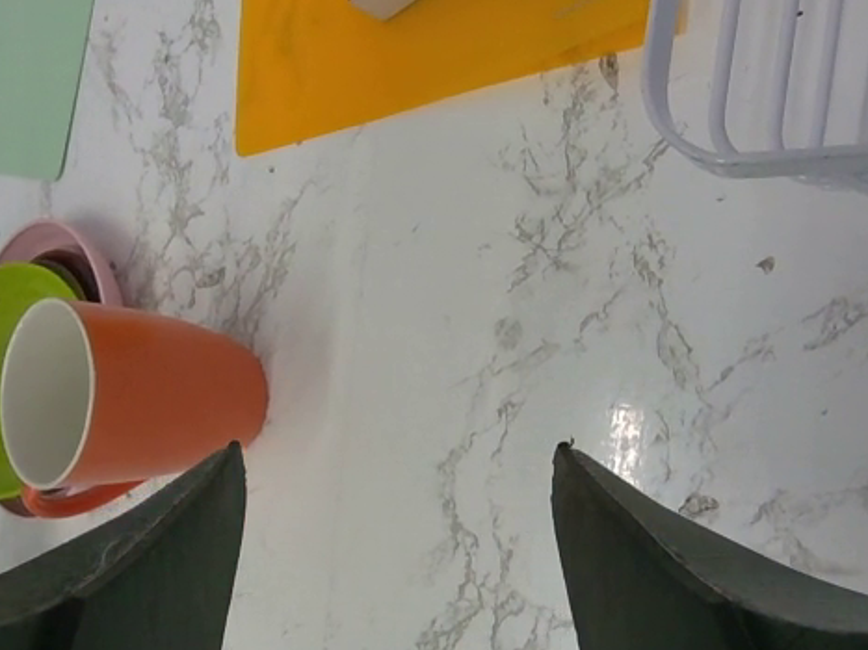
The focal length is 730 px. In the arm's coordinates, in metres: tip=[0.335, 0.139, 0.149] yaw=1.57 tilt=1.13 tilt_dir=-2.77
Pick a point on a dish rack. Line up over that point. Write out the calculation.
Dish rack: at (839, 158)
Going straight down, the gripper lands at: (635, 463)
Gap right in the picture ≈ 0.081 m
Gap up in the picture ≈ 0.054 m
Picture right, in the arm's axes = (cos(yaw), sin(yaw)) = (cos(1.57), sin(1.57)) = (0.001, 1.000)
Picture up, in the arm's axes = (-sin(yaw), cos(yaw)) = (-1.000, 0.001)
Move = gap right * picture right + gap up * picture up = 0.081 * (0.001, 1.000) + 0.054 * (-1.000, 0.001) = (-0.054, 0.081) m
Goal = tip + move = (0.335, 0.139) + (-0.054, 0.081) = (0.281, 0.220) m
Length of the move = sqrt((-0.054)^2 + 0.081^2) = 0.097 m
Lined up to begin with (within 0.02 m)? 0.097 >= 0.02, so no
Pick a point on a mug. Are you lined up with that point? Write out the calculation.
Mug: at (119, 396)
Going straight down, the gripper lands at: (635, 463)
Gap right in the picture ≈ -0.179 m
Gap up in the picture ≈ 0.029 m
Picture right, in the arm's axes = (cos(yaw), sin(yaw)) = (cos(1.57), sin(1.57)) = (0.001, 1.000)
Picture up, in the arm's axes = (-sin(yaw), cos(yaw)) = (-1.000, 0.001)
Move = gap right * picture right + gap up * picture up = -0.179 * (0.001, 1.000) + 0.029 * (-1.000, 0.001) = (-0.029, -0.179) m
Goal = tip + move = (0.335, 0.139) + (-0.029, -0.179) = (0.306, -0.040) m
Length of the move = sqrt((-0.029)^2 + (-0.179)^2) = 0.181 m
Lined up (within 0.02 m)? 0.181 >= 0.02, so no
